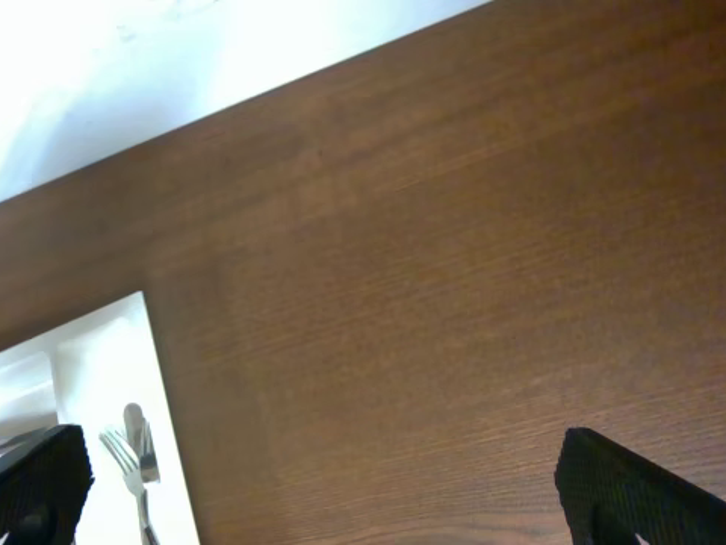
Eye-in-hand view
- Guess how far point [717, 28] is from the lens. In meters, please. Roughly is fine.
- 0.41m.
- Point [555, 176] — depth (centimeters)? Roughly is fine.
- 40cm.
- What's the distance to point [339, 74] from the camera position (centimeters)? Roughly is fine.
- 46cm.
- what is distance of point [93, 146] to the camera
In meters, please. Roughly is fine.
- 0.47m.
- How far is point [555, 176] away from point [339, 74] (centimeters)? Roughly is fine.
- 21cm.
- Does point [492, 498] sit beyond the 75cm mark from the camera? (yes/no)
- No.
